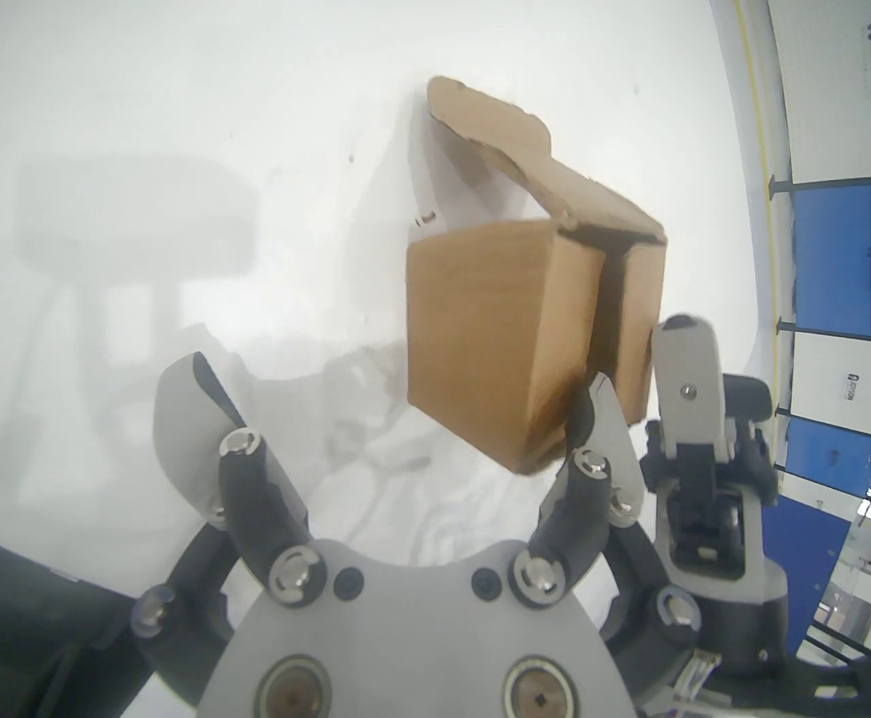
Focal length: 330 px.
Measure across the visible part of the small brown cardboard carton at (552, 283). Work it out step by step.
True span ≈ 11.1 cm
Endpoints: (407, 266), (661, 297)
Apparent span = √((661 - 407)² + (297 - 266)²) = 256 px
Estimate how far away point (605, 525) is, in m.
0.073
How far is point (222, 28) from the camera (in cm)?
10.4
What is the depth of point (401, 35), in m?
0.136
